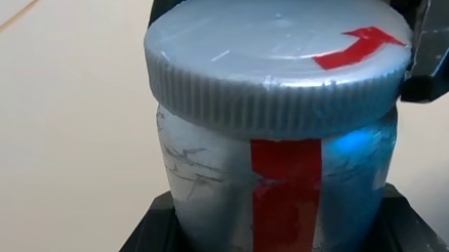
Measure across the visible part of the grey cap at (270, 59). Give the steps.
True span ≈ 4.8 cm
Edges: (147, 59), (409, 59)
Span in pixels = 409 − 147 = 262 px
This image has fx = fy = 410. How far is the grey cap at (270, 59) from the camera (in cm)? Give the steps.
Distance = focal length × true span ÷ span in pixels = 410 × 4.8 ÷ 262 = 7.5 cm
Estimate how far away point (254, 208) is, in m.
0.078
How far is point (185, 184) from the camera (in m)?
0.084
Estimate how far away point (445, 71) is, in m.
0.074
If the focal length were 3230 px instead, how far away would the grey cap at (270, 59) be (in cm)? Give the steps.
Distance = focal length × true span ÷ span in pixels = 3230 × 4.8 ÷ 262 = 59.2 cm
